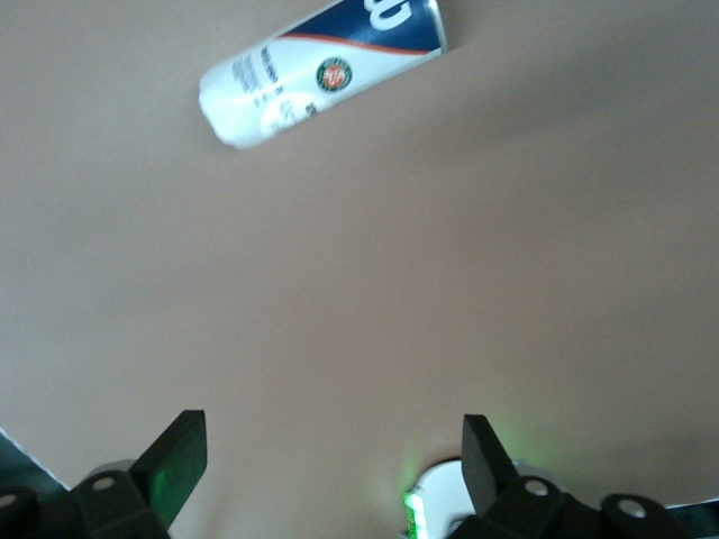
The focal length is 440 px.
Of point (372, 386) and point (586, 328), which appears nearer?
point (586, 328)

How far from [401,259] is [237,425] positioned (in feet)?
1.23

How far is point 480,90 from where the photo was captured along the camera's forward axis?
422 millimetres

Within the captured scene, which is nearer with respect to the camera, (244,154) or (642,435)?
(244,154)

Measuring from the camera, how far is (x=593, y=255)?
508mm

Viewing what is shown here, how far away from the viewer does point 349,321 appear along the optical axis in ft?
1.85

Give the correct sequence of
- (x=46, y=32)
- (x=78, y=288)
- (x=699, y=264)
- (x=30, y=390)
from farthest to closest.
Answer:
1. (x=30, y=390)
2. (x=78, y=288)
3. (x=699, y=264)
4. (x=46, y=32)

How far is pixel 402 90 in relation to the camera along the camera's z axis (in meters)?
0.42

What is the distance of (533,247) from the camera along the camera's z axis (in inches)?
19.87

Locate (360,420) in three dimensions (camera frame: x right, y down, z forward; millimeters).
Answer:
(-4, 220, 655)

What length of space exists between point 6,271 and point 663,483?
1.02m

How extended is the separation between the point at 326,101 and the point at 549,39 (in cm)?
21.7

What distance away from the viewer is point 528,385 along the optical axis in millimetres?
612

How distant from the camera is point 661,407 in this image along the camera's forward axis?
0.63 meters

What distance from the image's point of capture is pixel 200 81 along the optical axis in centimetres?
38.7

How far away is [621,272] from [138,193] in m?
0.57

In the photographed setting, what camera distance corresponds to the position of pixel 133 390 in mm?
636

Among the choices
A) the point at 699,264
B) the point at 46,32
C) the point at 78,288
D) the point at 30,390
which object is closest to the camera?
the point at 46,32

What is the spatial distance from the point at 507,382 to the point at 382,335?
19.5cm

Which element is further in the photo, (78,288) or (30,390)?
(30,390)

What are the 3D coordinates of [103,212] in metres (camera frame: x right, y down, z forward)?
(-0.298, -0.071, 0.497)

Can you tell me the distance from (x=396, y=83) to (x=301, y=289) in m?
0.26

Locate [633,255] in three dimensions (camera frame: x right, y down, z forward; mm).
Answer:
(317, -22, 507)
